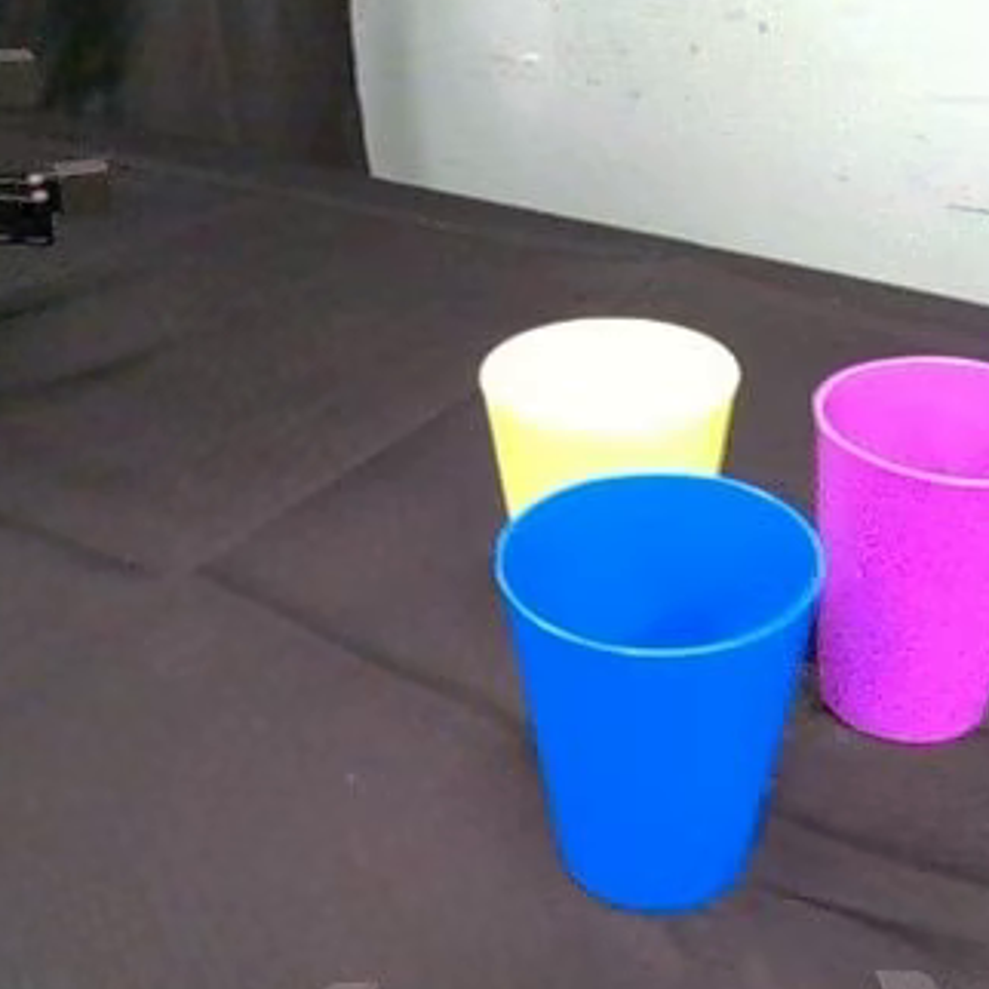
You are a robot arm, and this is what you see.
Operator: What's the end-to-end length of the blue cup at x=655, y=588 (millimetres)? Roughly is fine. Digits only.
Robot: 91
Operator: How wide does the hand have to open to take the blue cup at x=655, y=588 (millimetres)? Roughly is fine. Digits only.
Robot: 55
Operator: what depth is the purple cup at x=938, y=588 at
Measure in millimetres. Roughly is fine. Digits only.
Robot: 270
